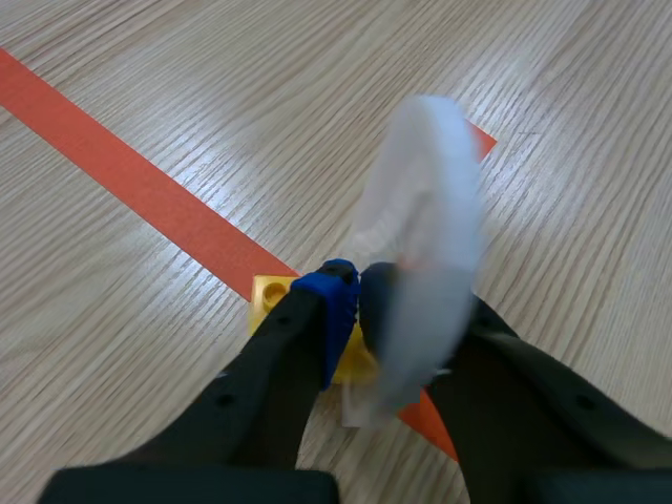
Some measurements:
<question>How far off is the spot at pixel (475,458) from the spot at pixel (373,51) in cm?</question>
<answer>18.9cm.</answer>
<question>what is distance of the spot at pixel (361,155) to the camera
Measure in cm.</question>
<answer>18.3cm.</answer>
<question>Camera distance of the spot at pixel (470,475) in cm?</question>
<answer>11.0cm.</answer>
